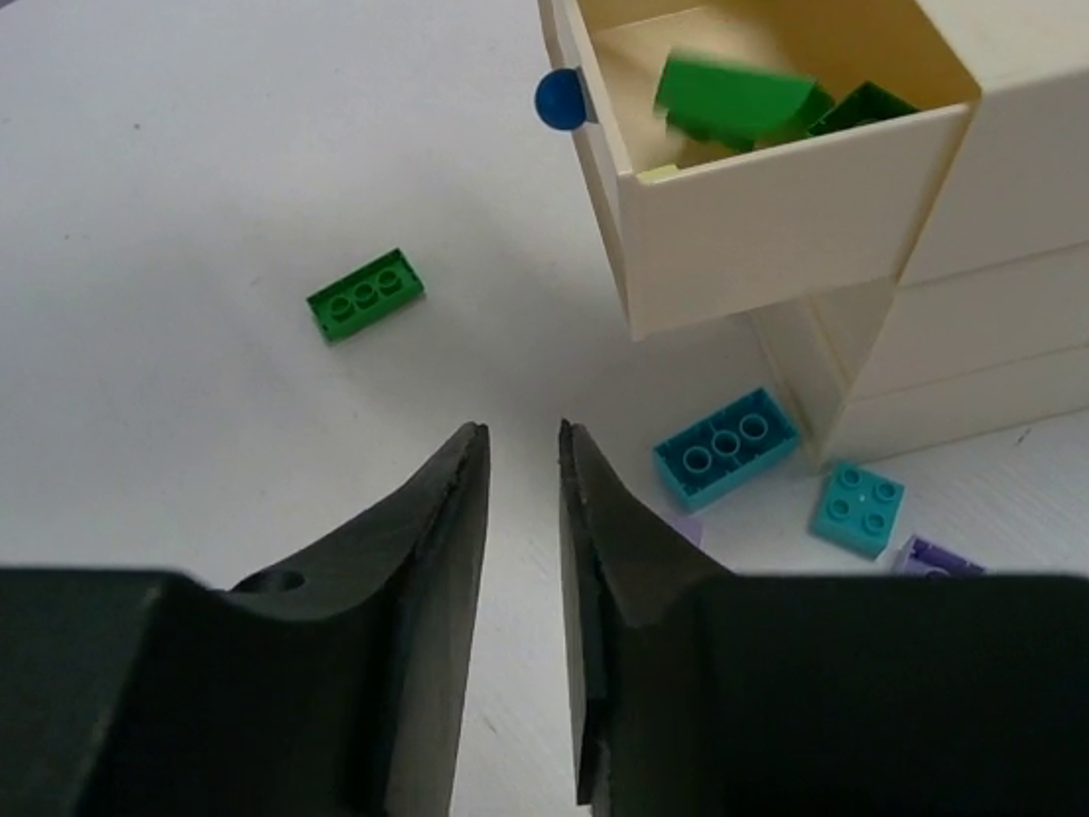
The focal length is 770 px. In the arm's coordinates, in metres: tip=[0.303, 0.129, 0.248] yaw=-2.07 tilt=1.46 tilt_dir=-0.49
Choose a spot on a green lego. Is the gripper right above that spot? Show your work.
Green lego: at (386, 284)
Spot straight below the gripper: (600, 672)
Error right in the picture ~ -0.121 m
Error up in the picture ~ 0.219 m
Picture right, in the arm's axes = (cos(yaw), sin(yaw)) = (cos(-2.07), sin(-2.07)) = (-0.479, -0.878)
Picture up, in the arm's axes = (-sin(yaw), cos(yaw)) = (0.878, -0.479)
Move = error right * picture right + error up * picture up = -0.121 * (-0.479, -0.878) + 0.219 * (0.878, -0.479) = (0.250, 0.001) m
New position = tip + move = (0.303, 0.129) + (0.250, 0.001) = (0.553, 0.130) m
Length of the move = sqrt(0.250**2 + 0.001**2) = 0.250 m
Lined up (within 0.02 m)? 0.250 >= 0.02, so no
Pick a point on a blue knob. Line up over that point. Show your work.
Blue knob: at (558, 99)
Spot straight below the gripper: (600, 672)
Error right in the picture ~ 0.004 m
Error up in the picture ~ 0.131 m
Picture right, in the arm's axes = (cos(yaw), sin(yaw)) = (cos(-2.07), sin(-2.07)) = (-0.479, -0.878)
Picture up, in the arm's axes = (-sin(yaw), cos(yaw)) = (0.878, -0.479)
Move = error right * picture right + error up * picture up = 0.004 * (-0.479, -0.878) + 0.131 * (0.878, -0.479) = (0.113, -0.066) m
New position = tip + move = (0.303, 0.129) + (0.113, -0.066) = (0.416, 0.063) m
Length of the move = sqrt(0.113**2 + (-0.066)**2) = 0.131 m
Already lined up (within 0.02 m)? 0.131 >= 0.02, so no
